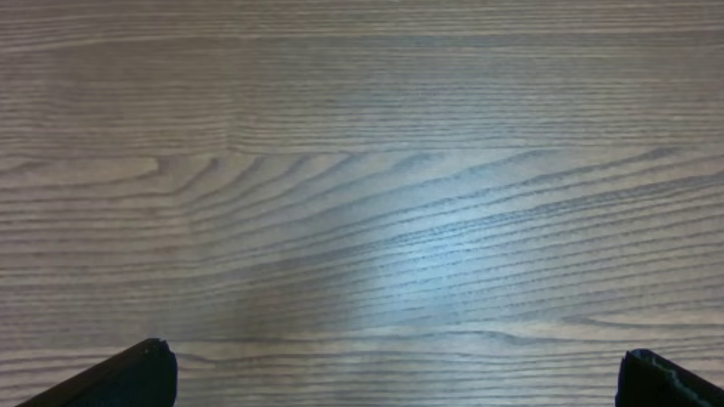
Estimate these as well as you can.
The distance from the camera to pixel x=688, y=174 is 0.325 meters.
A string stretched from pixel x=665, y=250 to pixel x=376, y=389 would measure 0.225 meters.
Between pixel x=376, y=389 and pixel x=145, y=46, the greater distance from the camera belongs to pixel x=145, y=46.
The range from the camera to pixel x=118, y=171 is 0.326 meters.
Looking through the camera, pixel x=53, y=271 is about 0.313 meters away.
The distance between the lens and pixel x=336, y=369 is 0.301 meters.
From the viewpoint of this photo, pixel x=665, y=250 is 0.314 meters away.
